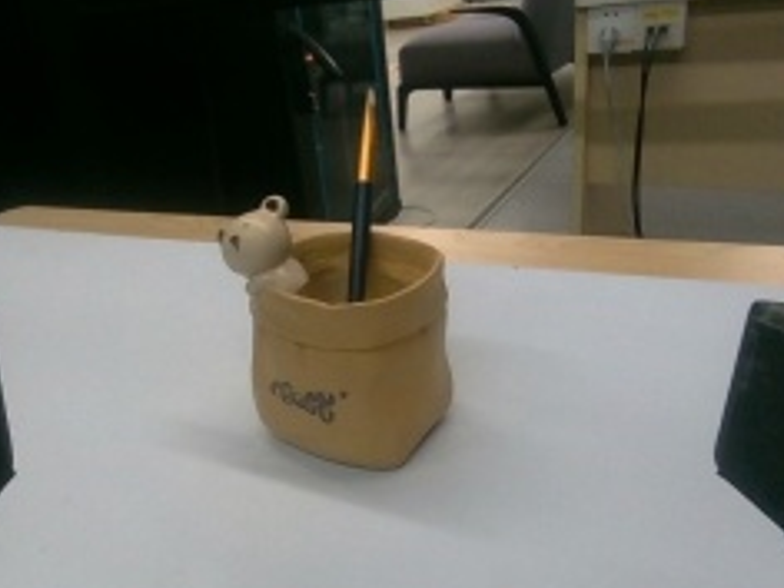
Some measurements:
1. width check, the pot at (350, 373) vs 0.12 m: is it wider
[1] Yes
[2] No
[2] No
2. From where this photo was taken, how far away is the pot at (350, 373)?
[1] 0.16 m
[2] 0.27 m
[2] 0.27 m
